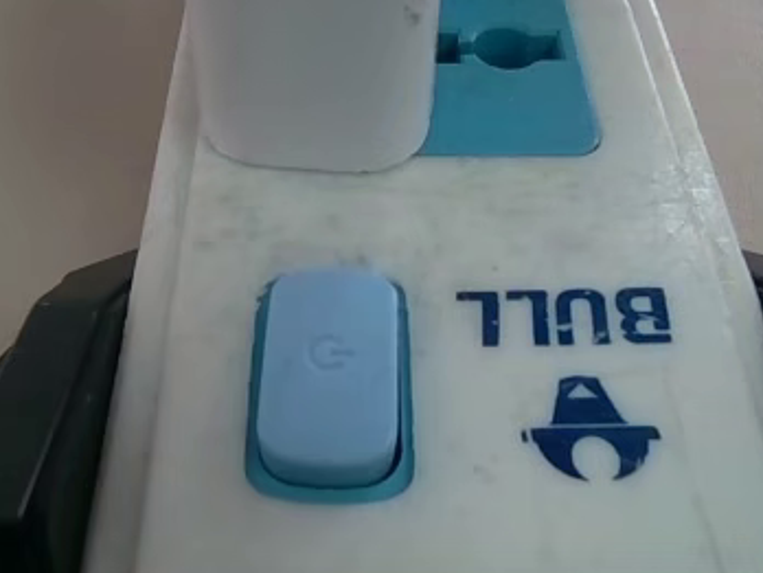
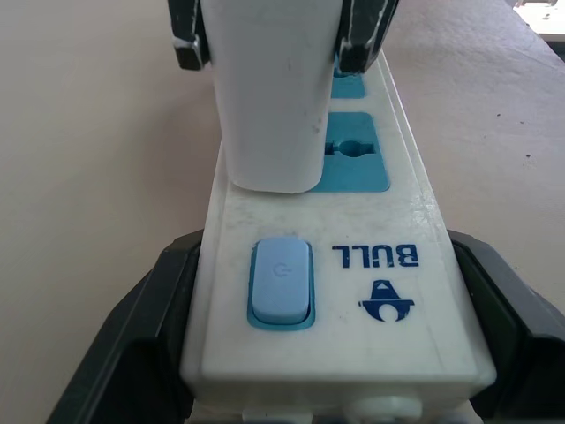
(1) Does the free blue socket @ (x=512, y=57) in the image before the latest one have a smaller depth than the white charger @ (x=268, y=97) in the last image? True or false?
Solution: false
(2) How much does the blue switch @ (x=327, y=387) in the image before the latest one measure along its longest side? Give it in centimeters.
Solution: ~1.9 centimetres
